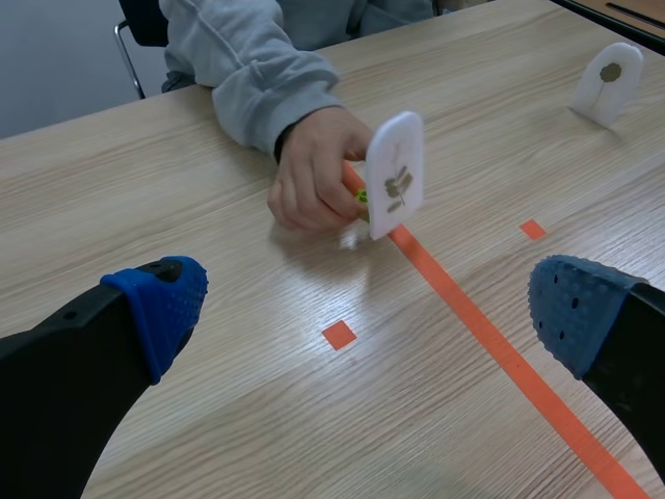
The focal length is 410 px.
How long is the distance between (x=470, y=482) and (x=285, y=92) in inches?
14.00

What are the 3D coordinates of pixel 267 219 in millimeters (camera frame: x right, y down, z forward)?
(-66, -36, 394)

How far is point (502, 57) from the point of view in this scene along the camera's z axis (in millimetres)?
577

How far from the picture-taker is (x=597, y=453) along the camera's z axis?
277 millimetres

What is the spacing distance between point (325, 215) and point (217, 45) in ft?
0.78

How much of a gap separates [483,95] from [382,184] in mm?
311

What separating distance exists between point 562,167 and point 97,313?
0.48 metres

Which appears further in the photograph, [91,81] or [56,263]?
[91,81]

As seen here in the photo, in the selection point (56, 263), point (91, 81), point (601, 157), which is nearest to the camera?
point (56, 263)

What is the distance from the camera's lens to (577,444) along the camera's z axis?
28.0 cm

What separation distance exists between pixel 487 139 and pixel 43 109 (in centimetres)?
110.2

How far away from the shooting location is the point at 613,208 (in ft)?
1.35

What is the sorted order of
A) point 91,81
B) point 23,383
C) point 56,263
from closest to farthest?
point 23,383
point 56,263
point 91,81

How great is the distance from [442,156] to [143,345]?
416 mm

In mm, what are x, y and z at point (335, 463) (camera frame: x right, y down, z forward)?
(-1, 137, 272)

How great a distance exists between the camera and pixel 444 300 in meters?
0.34

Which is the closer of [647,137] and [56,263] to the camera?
[56,263]

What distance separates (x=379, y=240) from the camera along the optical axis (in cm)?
38.1

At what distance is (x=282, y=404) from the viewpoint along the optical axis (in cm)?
29.3

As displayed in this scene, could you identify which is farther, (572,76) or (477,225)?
(572,76)

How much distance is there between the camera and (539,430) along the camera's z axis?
0.28 metres

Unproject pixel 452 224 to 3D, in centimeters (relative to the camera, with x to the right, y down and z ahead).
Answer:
(11.2, -3.2, 39.5)

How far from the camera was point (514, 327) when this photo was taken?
33.1 cm
